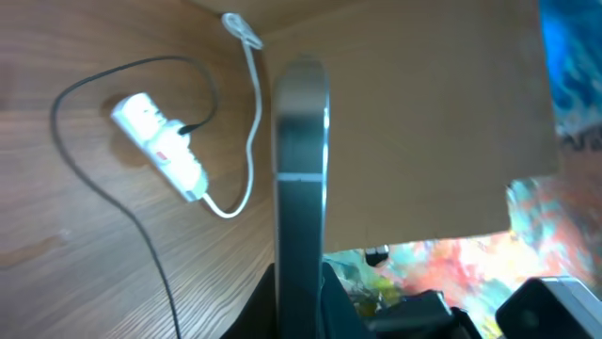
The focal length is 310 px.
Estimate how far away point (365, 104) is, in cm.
94.9
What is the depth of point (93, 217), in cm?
38.8
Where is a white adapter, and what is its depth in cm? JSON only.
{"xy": [151, 131], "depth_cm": 46.6}
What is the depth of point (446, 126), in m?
0.903
